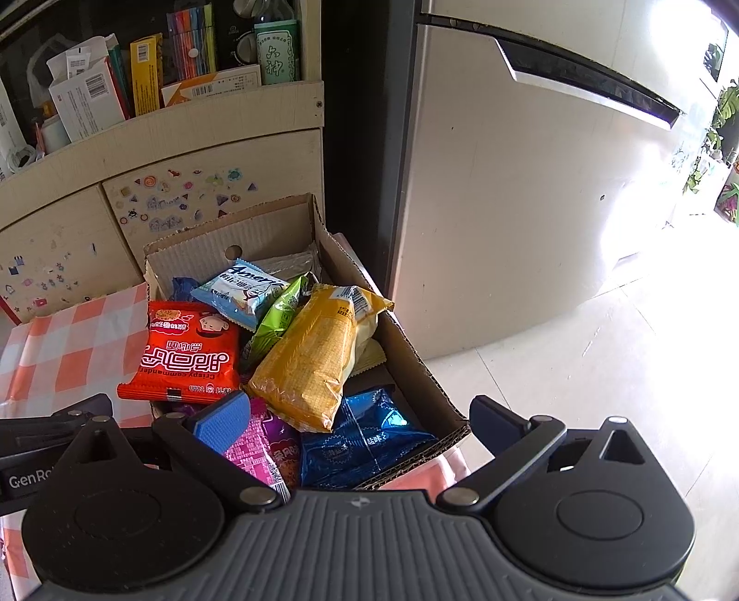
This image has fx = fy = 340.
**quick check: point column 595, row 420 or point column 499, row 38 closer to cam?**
point column 499, row 38

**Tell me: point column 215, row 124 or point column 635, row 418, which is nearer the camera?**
point column 215, row 124

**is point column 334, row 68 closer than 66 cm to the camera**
yes

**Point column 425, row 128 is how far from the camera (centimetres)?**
27.6 cm

